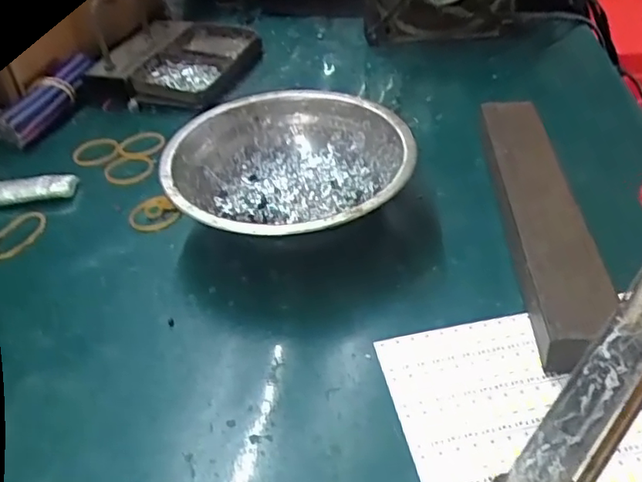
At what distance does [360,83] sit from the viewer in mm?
440

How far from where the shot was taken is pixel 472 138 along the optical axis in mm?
374

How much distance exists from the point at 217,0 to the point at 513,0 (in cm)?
28.6

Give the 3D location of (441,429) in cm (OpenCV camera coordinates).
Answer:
(4.4, 6.9, 21.8)

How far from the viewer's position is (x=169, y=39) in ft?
1.589

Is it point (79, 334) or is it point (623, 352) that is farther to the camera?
point (79, 334)

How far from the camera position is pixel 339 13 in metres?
0.550

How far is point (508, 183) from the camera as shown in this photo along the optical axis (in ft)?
1.010

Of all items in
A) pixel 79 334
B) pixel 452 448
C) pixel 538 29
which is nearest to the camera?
pixel 452 448

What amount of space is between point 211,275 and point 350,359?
3.48 inches

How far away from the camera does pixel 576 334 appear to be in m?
0.223

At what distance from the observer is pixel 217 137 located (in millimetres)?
338

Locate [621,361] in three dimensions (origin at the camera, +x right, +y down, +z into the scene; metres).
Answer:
(0.073, 0.029, 0.145)

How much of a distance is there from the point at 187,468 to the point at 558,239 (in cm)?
18.4

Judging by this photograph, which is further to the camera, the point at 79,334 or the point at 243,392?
the point at 79,334

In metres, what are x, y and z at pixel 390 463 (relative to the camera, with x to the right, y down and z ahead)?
(0.025, 0.079, 0.213)

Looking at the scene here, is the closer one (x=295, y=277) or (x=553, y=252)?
(x=553, y=252)

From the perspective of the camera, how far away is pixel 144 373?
0.253m

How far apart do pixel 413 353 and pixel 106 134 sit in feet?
0.974

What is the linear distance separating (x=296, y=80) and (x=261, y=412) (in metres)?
0.290

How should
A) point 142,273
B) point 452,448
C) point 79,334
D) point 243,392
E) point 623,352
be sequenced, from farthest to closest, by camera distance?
point 142,273
point 79,334
point 243,392
point 452,448
point 623,352

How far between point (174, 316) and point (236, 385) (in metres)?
0.051

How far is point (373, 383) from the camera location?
0.237 metres
